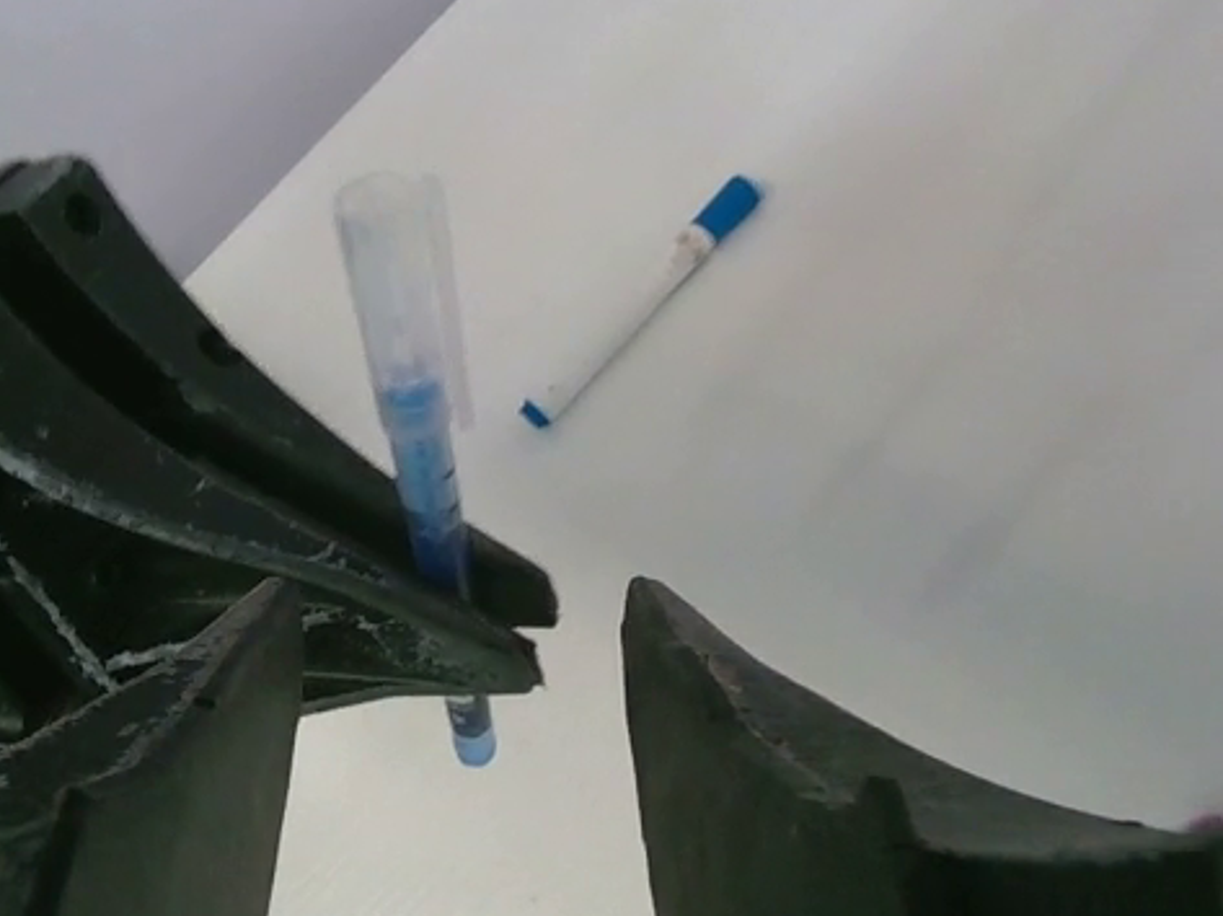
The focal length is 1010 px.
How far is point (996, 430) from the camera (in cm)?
33.5
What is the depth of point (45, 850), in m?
0.061
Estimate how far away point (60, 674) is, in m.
0.190
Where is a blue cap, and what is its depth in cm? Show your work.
Pixel: (733, 205)
Endpoints: (707, 230), (752, 184)
Size in the image = sqrt((752 - 707)^2 + (230 - 184)^2) = 64 px
Actual size: about 2.9 cm
Distance from the camera = focal length * actual size / size in the image = 1010 * 2.9 / 64 = 45.8 cm
